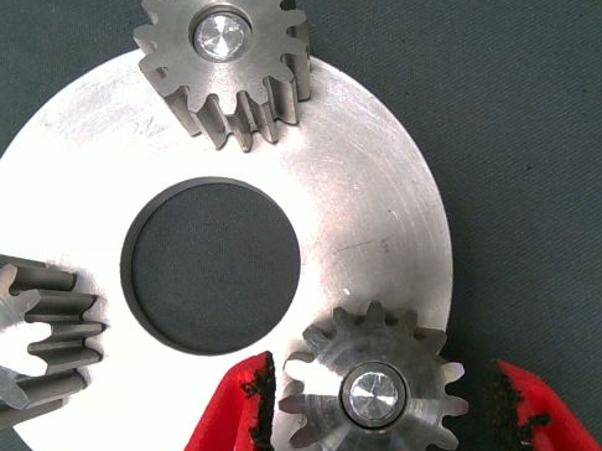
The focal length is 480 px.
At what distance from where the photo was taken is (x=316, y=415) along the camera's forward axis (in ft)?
0.340

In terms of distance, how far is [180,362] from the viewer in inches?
5.20

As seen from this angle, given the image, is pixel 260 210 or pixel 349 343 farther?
pixel 260 210

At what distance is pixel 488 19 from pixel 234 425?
0.143 meters

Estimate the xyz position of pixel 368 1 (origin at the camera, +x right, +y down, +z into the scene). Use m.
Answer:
(0.022, -0.071, 0.156)

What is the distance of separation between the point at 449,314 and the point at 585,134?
0.240 feet

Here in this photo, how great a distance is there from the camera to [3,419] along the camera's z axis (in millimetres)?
107

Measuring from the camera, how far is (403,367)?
103 mm

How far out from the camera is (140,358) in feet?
0.434

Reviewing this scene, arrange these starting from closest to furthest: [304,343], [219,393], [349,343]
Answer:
[219,393], [349,343], [304,343]

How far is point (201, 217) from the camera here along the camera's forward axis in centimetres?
14.5

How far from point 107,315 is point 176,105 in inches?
2.35

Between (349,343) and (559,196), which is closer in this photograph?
(349,343)

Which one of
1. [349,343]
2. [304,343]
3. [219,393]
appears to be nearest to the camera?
[219,393]

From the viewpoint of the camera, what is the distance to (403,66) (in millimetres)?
152

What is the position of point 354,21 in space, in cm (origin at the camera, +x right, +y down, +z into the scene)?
(1.7, -6.4, 15.5)

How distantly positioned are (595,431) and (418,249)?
75 millimetres

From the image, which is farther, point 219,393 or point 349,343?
point 349,343

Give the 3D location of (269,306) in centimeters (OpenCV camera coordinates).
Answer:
(-0.9, 2.4, 13.9)

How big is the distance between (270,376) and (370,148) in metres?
0.073

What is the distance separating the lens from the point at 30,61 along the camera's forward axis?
156 millimetres

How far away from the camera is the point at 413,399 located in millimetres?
101

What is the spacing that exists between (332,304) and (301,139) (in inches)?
1.88
